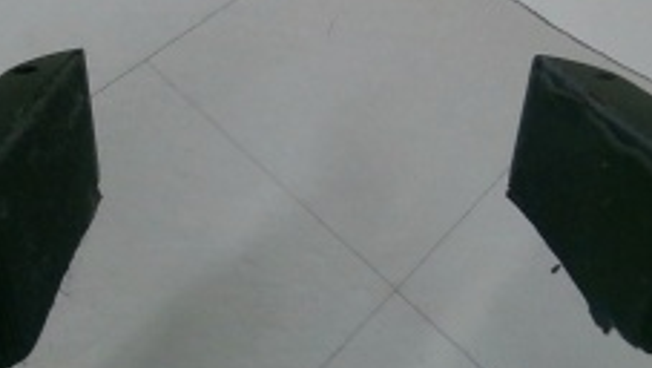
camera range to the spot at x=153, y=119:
16.2 centimetres
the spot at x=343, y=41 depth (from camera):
18.2 centimetres
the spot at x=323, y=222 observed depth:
15.4 centimetres
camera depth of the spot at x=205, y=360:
13.5 centimetres
